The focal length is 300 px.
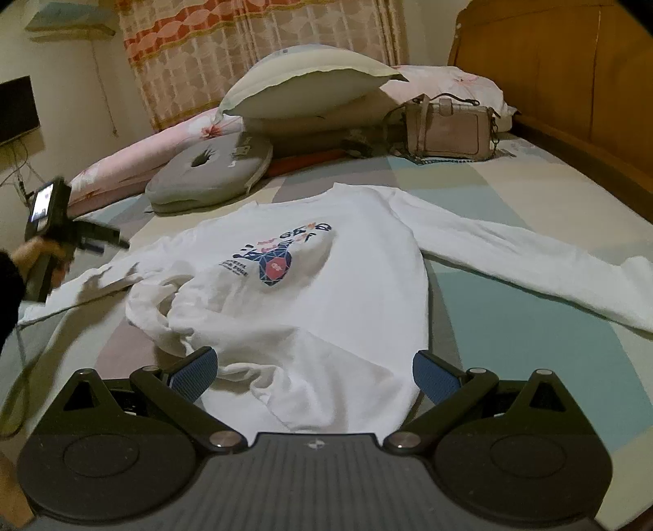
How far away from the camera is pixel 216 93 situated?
209.1cm

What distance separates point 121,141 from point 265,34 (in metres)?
1.58

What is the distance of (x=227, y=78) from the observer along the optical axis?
201.5 cm

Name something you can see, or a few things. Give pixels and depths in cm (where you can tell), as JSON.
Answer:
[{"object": "grey ring cushion", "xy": [212, 172]}, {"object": "bed", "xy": [531, 327], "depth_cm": 22.4}, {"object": "handbag", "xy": [449, 131], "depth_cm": 58.8}, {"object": "sweatshirt", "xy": [327, 294], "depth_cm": 31.2}, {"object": "sleeve", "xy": [94, 286], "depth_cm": 44.2}]

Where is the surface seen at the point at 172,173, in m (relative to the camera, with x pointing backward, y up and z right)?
(-0.660, 0.266, -0.353)

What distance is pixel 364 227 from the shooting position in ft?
1.31

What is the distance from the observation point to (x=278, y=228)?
1.518 ft

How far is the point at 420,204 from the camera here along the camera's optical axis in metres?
0.43

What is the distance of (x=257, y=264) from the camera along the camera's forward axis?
1.006 feet

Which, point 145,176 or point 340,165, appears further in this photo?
point 145,176

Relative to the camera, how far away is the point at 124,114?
207.7cm

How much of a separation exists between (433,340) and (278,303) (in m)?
0.15

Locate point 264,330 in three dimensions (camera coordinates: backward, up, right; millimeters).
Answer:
(-251, -41, -43)

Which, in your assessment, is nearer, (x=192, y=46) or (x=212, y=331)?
(x=212, y=331)

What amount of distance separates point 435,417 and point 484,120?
71.3 centimetres

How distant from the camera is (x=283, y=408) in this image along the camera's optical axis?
21.6 cm

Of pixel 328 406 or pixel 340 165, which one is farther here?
pixel 340 165

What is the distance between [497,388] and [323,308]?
0.743 ft
